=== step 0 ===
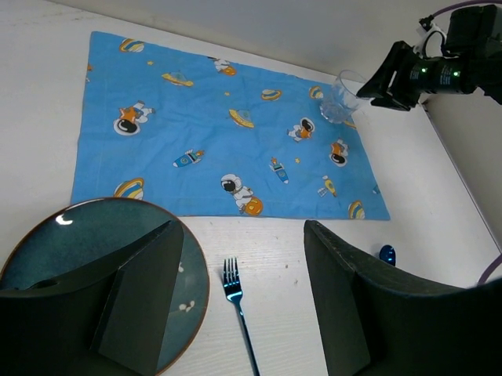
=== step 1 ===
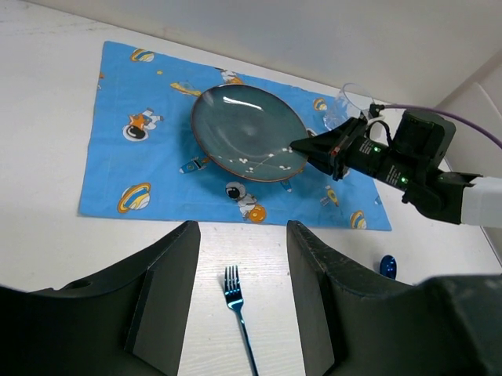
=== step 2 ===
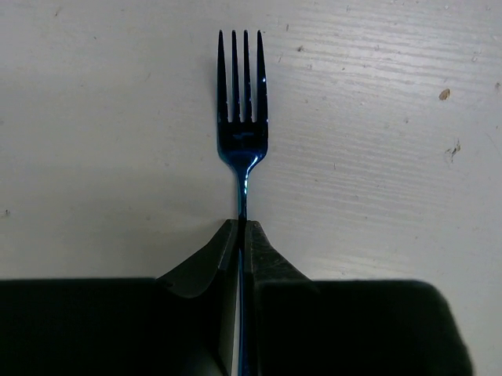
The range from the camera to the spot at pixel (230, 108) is 14.0 centimetres.
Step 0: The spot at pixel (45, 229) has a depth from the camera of 33.6 centimetres.
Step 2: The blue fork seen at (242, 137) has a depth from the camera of 13.9 centimetres.
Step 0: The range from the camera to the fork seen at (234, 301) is 40.4 centimetres.
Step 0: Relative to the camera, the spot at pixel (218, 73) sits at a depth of 61.2 centimetres.
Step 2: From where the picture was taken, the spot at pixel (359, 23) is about 13.9 centimetres away.
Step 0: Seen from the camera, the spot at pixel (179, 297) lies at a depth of 36.8 centimetres.
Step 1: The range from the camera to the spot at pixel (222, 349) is 37.8 centimetres.
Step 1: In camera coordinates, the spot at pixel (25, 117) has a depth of 42.7 centimetres.
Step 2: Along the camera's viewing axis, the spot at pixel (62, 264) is 15.7 centimetres out.
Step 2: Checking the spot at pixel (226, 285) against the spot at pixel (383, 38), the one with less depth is the spot at pixel (226, 285).
